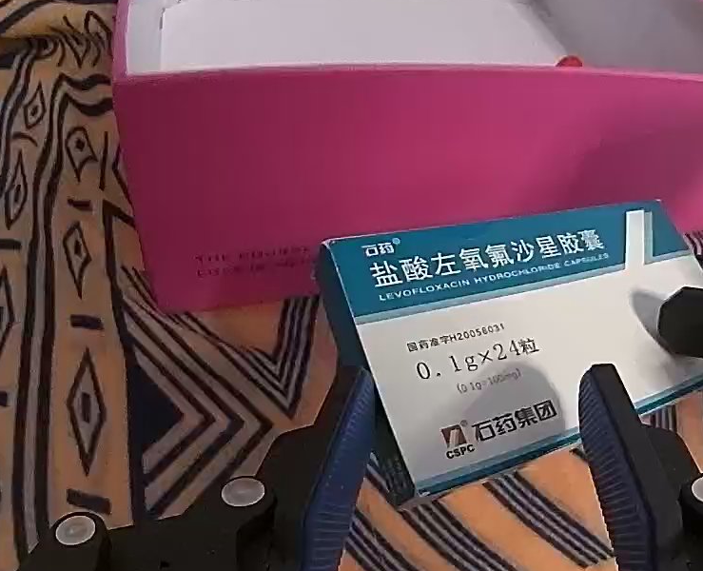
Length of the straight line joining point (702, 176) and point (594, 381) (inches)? Roughly 7.3 in.
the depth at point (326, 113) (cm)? Roughly 15.8 cm.
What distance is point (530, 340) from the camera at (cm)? Roughly 13.8 cm.
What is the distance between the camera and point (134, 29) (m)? Roughly 0.173 m.
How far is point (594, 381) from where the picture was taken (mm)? Roughly 107 mm.
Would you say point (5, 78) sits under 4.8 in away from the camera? Nope.
